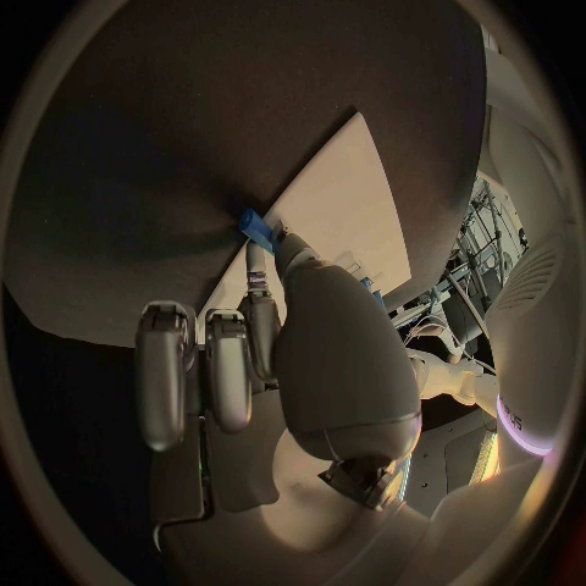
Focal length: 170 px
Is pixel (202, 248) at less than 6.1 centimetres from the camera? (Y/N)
N
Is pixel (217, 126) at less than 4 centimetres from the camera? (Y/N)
N
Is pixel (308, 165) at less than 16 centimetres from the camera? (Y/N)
Y
